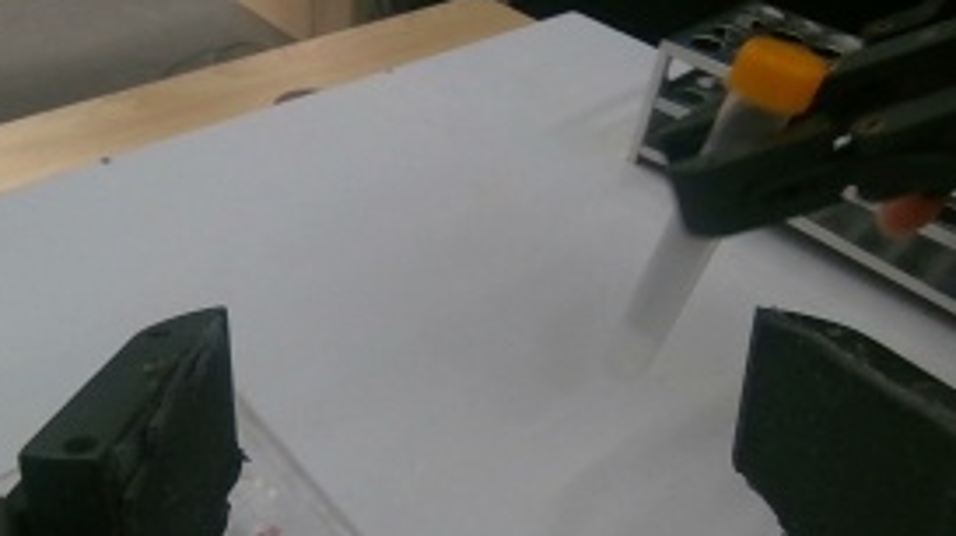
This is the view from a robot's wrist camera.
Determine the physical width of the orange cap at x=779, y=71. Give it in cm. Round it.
I'd say 2 cm.
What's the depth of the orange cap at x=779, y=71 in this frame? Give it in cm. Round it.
Maybe 19 cm.
